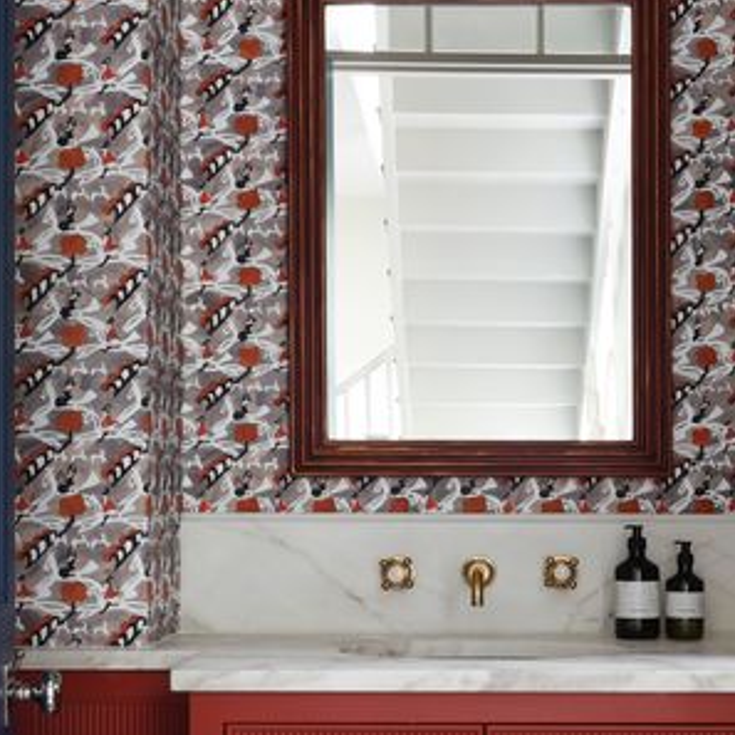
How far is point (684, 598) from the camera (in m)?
3.16
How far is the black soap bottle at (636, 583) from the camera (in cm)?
316.6
